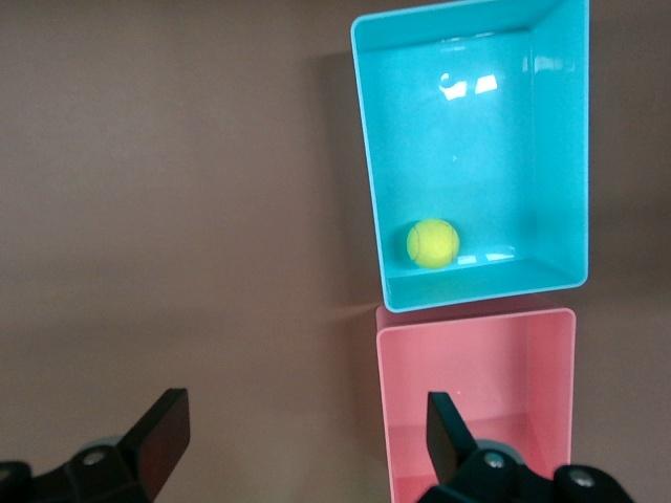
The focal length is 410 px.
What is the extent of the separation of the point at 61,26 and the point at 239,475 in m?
0.681

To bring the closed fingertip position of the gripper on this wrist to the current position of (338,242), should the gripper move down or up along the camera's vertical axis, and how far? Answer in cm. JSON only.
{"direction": "up", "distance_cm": 7.4}

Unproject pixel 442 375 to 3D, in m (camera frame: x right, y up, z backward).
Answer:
(0.158, -0.185, -0.611)

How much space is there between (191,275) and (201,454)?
298 mm

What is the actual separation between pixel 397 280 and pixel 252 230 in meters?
0.213

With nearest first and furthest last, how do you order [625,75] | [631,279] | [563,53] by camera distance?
1. [563,53]
2. [625,75]
3. [631,279]

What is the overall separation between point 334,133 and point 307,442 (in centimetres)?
47.0

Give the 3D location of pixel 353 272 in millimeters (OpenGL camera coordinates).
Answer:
(22, -28, -573)

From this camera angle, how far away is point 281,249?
1.849ft

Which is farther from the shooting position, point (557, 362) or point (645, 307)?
point (645, 307)

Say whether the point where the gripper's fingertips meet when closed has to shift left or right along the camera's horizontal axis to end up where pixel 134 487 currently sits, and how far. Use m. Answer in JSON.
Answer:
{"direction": "left", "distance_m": 0.035}

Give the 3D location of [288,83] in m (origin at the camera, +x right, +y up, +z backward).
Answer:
(-0.062, 0.215, -0.512)

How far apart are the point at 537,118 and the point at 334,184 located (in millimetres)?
276

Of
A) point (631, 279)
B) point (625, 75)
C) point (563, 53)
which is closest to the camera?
point (563, 53)

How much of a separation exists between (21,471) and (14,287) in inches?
23.38

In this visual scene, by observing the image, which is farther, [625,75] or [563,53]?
[625,75]

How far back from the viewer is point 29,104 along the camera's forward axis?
1.686 feet

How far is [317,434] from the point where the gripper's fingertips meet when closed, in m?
0.522

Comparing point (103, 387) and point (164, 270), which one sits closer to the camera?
point (164, 270)

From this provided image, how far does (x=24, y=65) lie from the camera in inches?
19.81

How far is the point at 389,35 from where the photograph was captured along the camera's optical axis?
461 mm

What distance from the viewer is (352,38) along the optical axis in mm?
414

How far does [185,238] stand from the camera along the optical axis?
558mm

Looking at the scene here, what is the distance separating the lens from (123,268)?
0.567 m

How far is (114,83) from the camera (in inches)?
20.05

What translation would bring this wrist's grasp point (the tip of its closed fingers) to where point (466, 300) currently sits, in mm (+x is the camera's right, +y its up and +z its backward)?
(162, 4, -316)

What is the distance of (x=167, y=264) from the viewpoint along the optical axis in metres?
0.566
